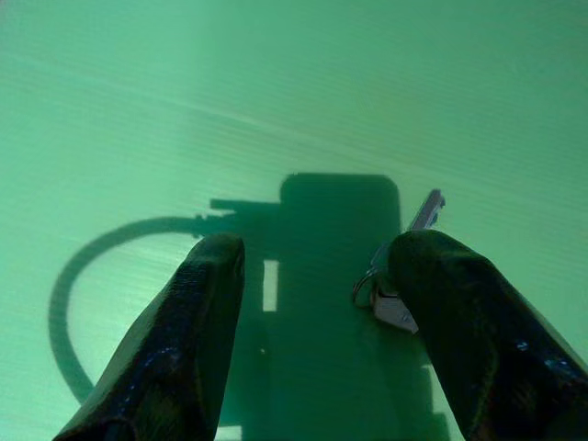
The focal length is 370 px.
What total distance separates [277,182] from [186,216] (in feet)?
0.112

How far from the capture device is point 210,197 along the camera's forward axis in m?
0.130

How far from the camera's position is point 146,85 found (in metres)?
0.136

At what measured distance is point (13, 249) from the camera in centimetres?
11.7

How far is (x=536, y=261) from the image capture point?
0.441 feet

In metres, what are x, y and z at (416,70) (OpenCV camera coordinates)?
(0.050, -0.061, 0.150)

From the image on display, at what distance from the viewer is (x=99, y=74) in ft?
0.443

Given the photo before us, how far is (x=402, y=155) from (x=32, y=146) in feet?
0.433

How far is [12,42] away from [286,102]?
0.334ft

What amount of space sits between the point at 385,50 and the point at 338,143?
48mm

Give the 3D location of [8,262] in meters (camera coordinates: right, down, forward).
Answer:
(-0.090, 0.013, 0.116)

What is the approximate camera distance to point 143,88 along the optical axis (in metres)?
0.136

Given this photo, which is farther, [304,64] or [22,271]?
[304,64]

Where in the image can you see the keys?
[395,312]

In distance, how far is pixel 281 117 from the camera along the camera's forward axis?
0.457ft

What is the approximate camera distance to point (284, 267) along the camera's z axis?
12.7 centimetres

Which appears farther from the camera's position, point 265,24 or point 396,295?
point 265,24
